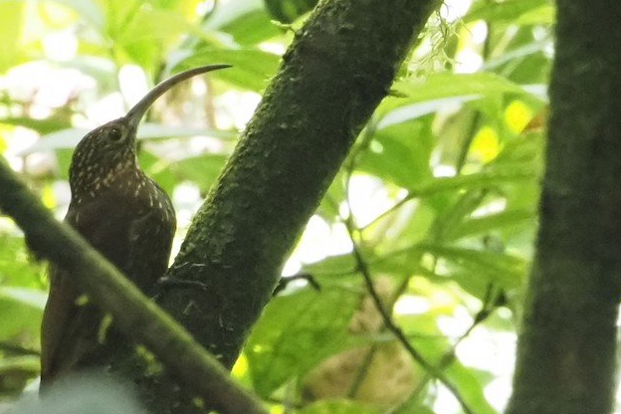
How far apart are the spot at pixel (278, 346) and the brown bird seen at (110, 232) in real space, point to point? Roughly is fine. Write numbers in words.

Eleven centimetres

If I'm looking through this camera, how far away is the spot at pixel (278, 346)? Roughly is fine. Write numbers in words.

Seventy-two centimetres

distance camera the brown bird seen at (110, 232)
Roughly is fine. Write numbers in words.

Seventy-nine centimetres

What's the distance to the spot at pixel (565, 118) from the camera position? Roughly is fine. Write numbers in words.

Forty-four centimetres

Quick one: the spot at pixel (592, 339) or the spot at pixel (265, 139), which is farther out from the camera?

The spot at pixel (265, 139)

